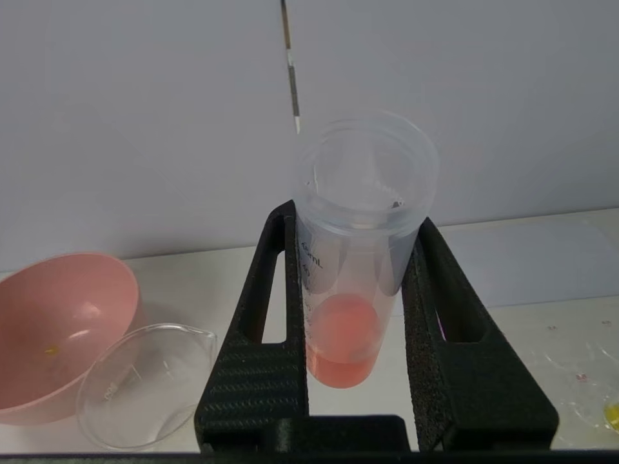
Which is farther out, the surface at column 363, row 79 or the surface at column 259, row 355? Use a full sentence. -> Between the surface at column 363, row 79 and the surface at column 259, row 355, the one lying at greater depth is the surface at column 363, row 79.
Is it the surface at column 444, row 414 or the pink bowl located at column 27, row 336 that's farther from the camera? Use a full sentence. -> Seen from the camera, of the surface at column 444, row 414 and the pink bowl located at column 27, row 336 the further one is the pink bowl located at column 27, row 336.
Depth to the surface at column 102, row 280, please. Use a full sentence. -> The surface at column 102, row 280 is at a depth of 0.391 m.
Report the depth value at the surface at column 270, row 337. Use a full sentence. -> The surface at column 270, row 337 has a depth from the camera of 0.387 m.
